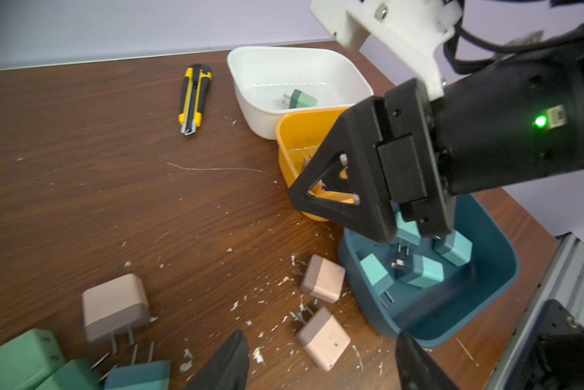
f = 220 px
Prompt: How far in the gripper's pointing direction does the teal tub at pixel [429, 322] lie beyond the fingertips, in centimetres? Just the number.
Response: 12.4

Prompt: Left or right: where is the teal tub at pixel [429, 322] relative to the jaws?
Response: right

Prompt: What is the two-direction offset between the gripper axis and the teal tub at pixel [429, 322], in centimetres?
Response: right 13.7, down 15.4

